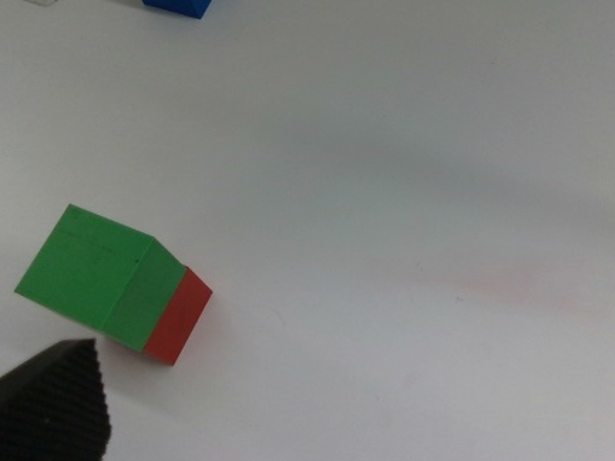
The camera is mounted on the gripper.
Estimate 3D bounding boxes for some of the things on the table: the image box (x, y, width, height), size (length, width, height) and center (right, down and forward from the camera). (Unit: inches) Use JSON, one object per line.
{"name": "red block", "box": [144, 267, 68, 99], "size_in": [1.9, 0.2, 1.8], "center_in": [-2.9, 2.1, 15.1]}

